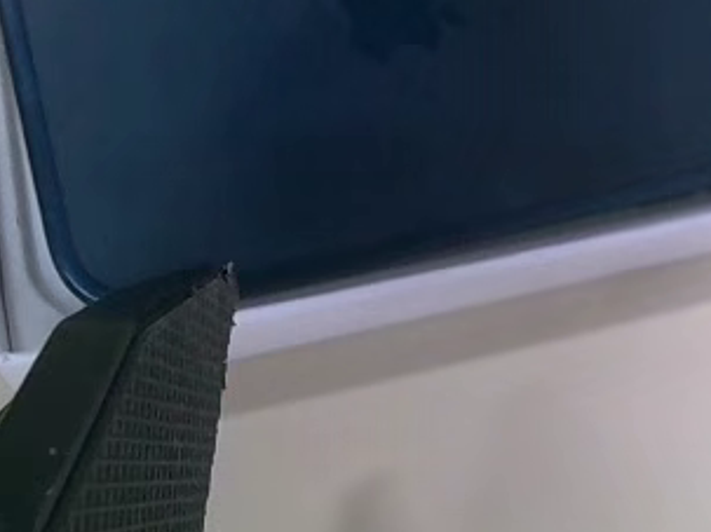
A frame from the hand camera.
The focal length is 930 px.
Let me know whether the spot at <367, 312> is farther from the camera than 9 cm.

Yes.

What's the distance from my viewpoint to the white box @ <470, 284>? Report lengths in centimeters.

About 14.4 cm.

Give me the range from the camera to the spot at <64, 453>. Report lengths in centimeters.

Estimated at 6.5 cm.

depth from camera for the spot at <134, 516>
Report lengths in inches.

The spot at <134, 516> sits about 2.9 in away.

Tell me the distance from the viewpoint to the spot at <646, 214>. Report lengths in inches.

5.7 in from the camera.

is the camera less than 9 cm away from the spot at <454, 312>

No.

